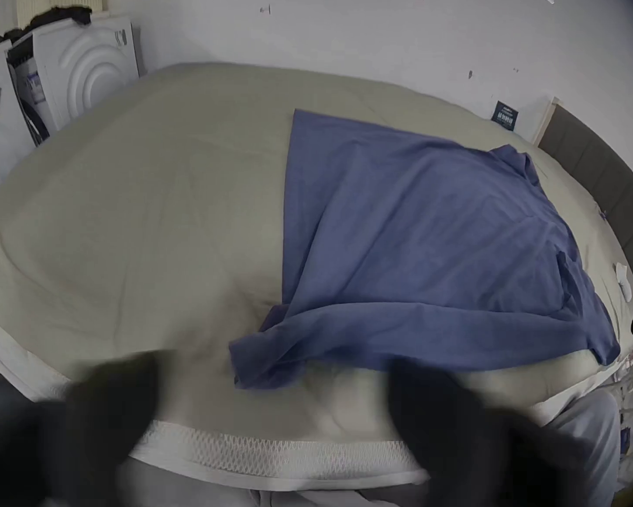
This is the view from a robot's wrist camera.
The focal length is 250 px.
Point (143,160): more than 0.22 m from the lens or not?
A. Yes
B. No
A.
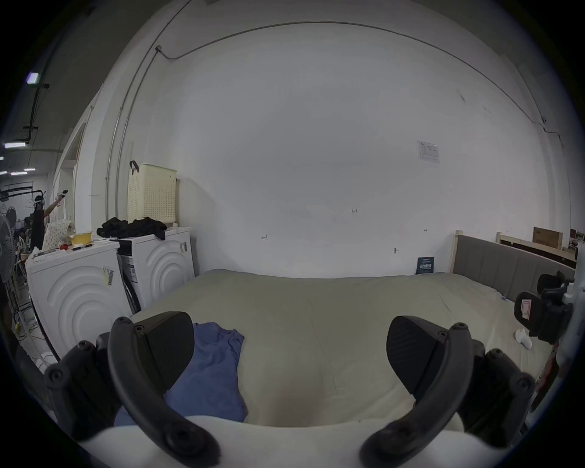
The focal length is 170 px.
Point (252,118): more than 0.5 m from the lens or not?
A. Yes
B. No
A.
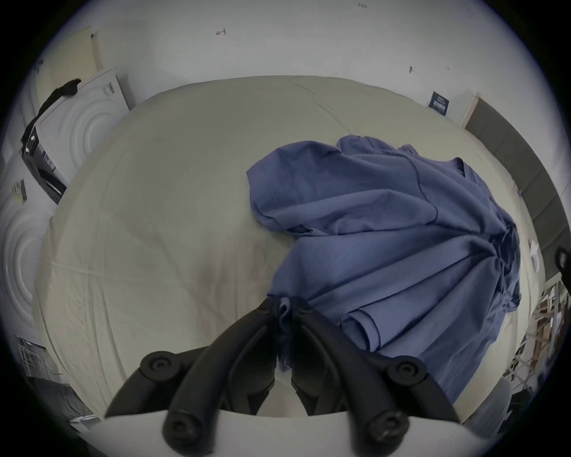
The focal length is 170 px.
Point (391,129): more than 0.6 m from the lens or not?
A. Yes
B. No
B.
